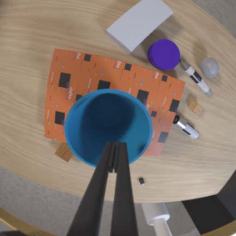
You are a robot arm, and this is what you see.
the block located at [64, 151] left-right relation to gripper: Left.
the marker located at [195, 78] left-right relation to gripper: Right.
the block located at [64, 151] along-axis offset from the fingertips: 0.089 meters.
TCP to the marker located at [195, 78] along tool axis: 0.131 meters.
